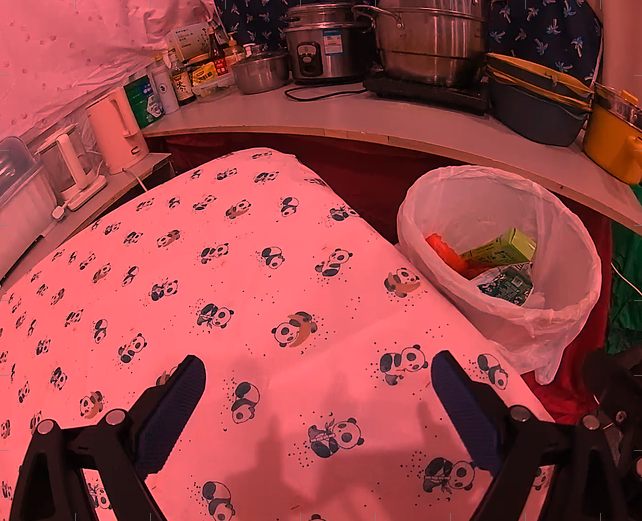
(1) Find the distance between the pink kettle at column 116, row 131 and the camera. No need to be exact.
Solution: I'd say 61 cm.
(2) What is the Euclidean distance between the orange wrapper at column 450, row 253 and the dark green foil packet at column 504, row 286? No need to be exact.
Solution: Just about 9 cm.
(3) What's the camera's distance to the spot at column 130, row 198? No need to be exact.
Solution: Approximately 62 cm.
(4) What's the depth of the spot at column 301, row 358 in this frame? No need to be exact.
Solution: Roughly 21 cm from the viewpoint.
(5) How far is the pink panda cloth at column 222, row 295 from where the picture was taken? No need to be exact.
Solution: It's about 27 cm away.
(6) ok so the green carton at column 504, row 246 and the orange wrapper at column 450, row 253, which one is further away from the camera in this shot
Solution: The orange wrapper is further away.
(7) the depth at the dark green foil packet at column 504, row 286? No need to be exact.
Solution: Roughly 32 cm.
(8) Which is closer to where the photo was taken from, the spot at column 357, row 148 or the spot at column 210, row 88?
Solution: The spot at column 357, row 148 is nearer.
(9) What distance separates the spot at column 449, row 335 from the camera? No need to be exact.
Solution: Looks like 20 cm.
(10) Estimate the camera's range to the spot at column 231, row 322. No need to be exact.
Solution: Looks like 24 cm.
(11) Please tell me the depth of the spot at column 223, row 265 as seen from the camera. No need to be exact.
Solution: About 30 cm from the camera.
